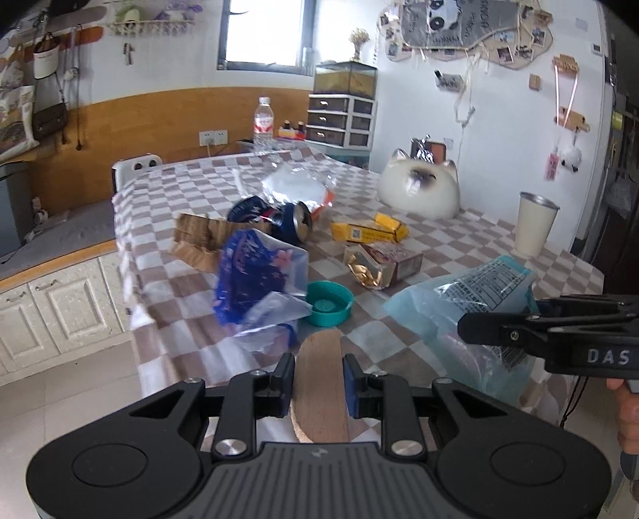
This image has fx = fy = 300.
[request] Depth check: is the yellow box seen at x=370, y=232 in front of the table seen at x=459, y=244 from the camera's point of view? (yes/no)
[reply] Yes
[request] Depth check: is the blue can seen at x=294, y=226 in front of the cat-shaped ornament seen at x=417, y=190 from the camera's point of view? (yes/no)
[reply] Yes
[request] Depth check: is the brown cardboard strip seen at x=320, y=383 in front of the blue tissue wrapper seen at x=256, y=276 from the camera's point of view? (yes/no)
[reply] Yes
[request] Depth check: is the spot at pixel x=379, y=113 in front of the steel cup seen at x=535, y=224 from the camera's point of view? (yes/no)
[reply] No
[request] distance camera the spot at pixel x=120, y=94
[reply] Approximately 99.7 cm
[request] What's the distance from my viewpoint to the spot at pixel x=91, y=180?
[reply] Approximately 112.5 cm
